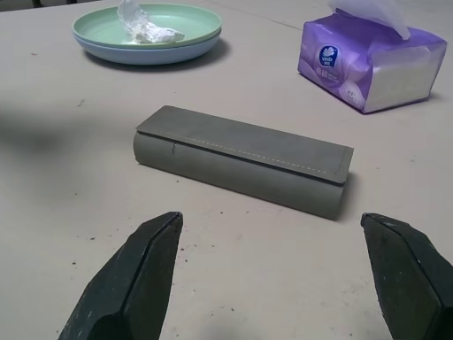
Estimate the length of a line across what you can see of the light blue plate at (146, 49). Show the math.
Physical size ≈ 14.8 cm
Edges: (85, 50), (210, 48)
Size in pixels = √((210 - 85)² + (50 - 48)²) = 125 px
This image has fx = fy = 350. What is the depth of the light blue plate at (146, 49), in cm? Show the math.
Distance = focal length × physical size / size in pixels = 350 × 14.8 / 125 = 41.4 cm
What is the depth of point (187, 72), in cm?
40.0
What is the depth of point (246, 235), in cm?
20.5
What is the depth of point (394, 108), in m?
0.35
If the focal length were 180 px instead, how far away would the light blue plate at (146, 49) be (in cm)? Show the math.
Distance = focal length × physical size / size in pixels = 180 × 14.8 / 125 = 21.3 cm
